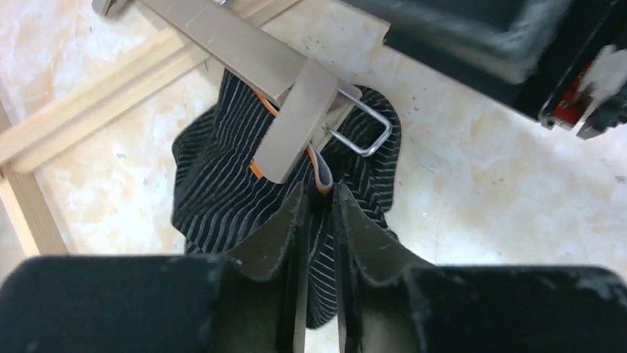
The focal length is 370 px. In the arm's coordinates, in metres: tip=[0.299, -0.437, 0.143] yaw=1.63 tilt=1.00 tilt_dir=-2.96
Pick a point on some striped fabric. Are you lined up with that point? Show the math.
Striped fabric: pixel (228, 201)
Where the gripper would land if lowered vertically: (353, 193)
Gap right in the picture ~ -0.071 m
Gap up in the picture ~ -0.006 m
Picture right, in the arm's axes = (cos(yaw), sin(yaw)) = (cos(1.63), sin(1.63)) = (-0.059, 0.998)
Picture up, in the arm's axes = (-sin(yaw), cos(yaw)) = (-0.998, -0.059)
Move = gap right * picture right + gap up * picture up = -0.071 * (-0.059, 0.998) + (-0.006) * (-0.998, -0.059) = (0.010, -0.071) m
Target = tip + move = (0.299, -0.437) + (0.010, -0.071) = (0.309, -0.508) m
Distance to move = sqrt(0.010**2 + (-0.071)**2) = 0.072 m
Lined up (within 0.02 m)? 0.072 >= 0.02, so no
